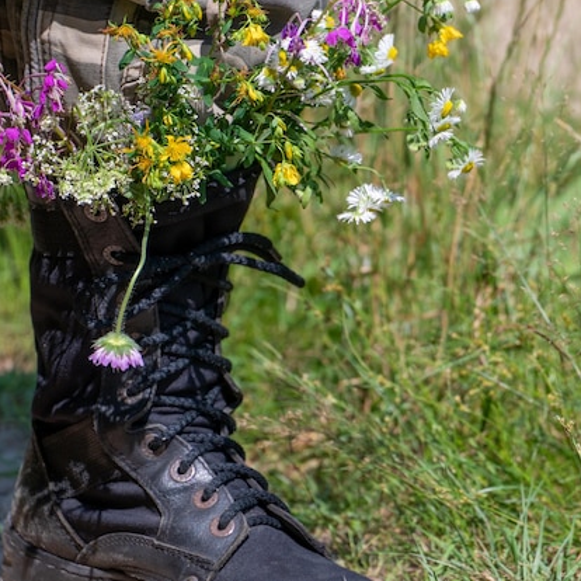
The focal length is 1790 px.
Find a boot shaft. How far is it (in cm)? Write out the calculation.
Position in the image: (100, 281)
Edge pixels: (32, 407), (246, 174)
Apparent size = sqrt((246 - 32)^2 + (407 - 174)^2) = 316 px
True size ≈ 18.7 cm
Distance = focal length * true size / apparent size = 1790 * 18.7 / 316 = 105.9 cm
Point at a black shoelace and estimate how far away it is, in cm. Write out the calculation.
Position in the image: (199, 355)
Edge pixels: (185, 254), (222, 526)
Apparent size = sqrt((222 - 185)^2 + (526 - 254)^2) = 275 px
True size ≈ 16.6 cm
Distance = focal length * true size / apparent size = 1790 * 16.6 / 275 = 108.1 cm
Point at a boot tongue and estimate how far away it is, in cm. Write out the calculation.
Position in the image: (197, 303)
Edge pixels: (208, 188), (230, 491)
Apparent size = sqrt((230 - 208)^2 + (491 - 188)^2) = 304 px
True size ≈ 18.5 cm
Distance = focal length * true size / apparent size = 1790 * 18.5 / 304 = 108.9 cm
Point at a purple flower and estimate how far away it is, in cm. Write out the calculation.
Position in the image: (117, 352)
Edge pixels: (94, 348), (142, 357)
Apparent size = sqrt((142 - 94)^2 + (357 - 348)^2) = 49 px
True size ≈ 2.5 cm
Distance = focal length * true size / apparent size = 1790 * 2.5 / 49 = 91.3 cm
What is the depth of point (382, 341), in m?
1.339
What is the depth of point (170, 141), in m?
0.932
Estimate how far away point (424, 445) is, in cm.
125.0
